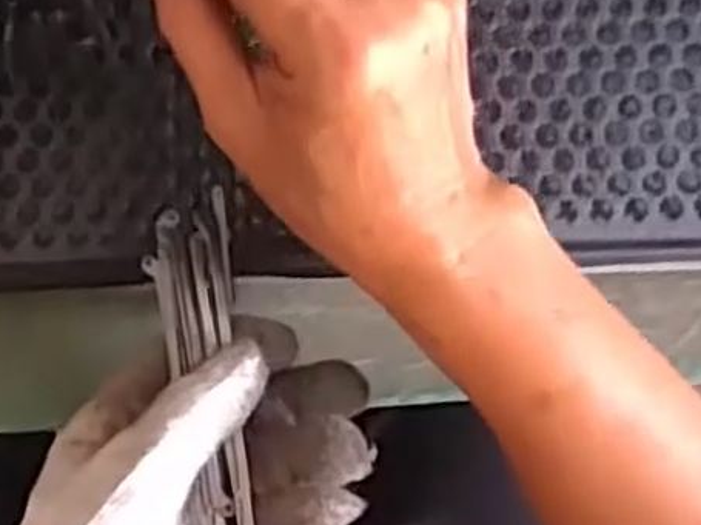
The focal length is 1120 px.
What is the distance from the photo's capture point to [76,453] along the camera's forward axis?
33.0cm

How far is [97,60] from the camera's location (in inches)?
14.88

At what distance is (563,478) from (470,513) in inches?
5.08

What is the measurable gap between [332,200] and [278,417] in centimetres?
9.4

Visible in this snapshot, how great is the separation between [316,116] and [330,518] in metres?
0.123

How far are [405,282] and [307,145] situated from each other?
0.052 metres

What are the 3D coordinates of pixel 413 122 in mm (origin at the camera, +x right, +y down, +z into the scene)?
(15, -36, 298)

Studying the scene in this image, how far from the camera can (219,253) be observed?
14.66 inches

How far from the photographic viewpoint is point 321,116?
0.944 feet

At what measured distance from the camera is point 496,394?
13.07 inches

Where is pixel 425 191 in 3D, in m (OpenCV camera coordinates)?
(0.019, -0.019, 0.313)

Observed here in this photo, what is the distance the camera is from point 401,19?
28.4 centimetres

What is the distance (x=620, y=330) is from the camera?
34.2 centimetres

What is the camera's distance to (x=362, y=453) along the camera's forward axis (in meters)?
0.344

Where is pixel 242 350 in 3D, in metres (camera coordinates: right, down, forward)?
(-0.034, 0.028, 0.347)

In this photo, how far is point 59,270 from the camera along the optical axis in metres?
0.379
